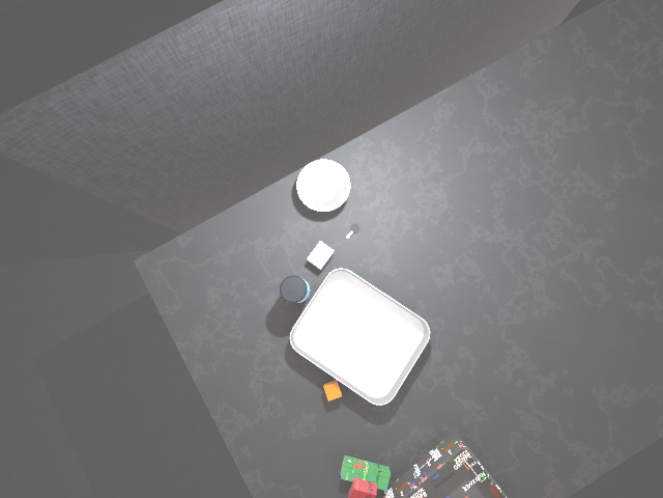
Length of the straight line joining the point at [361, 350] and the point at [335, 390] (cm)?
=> 12
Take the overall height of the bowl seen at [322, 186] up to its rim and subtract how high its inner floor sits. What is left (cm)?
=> 6
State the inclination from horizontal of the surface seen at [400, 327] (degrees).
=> 0
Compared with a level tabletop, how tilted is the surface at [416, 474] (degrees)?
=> 90
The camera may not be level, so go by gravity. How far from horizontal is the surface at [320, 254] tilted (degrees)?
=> 0
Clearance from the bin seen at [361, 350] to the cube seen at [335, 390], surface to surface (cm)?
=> 1
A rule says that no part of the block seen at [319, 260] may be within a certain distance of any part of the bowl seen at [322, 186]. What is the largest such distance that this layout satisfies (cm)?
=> 8
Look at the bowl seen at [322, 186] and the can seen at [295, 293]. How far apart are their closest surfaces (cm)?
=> 18
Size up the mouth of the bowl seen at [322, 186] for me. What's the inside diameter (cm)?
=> 14
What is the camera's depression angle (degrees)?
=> 82
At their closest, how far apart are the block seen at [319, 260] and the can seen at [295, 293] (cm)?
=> 5
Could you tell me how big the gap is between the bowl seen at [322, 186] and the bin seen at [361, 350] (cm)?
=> 15
